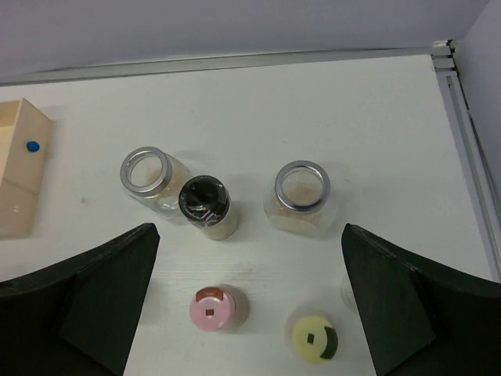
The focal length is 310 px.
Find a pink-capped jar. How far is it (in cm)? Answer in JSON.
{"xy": [218, 307], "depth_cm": 33.6}
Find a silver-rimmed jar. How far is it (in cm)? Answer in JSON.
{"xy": [300, 207], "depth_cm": 36.9}
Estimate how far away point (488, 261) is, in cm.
42.6
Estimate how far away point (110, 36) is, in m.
0.569
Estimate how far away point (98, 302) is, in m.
0.095
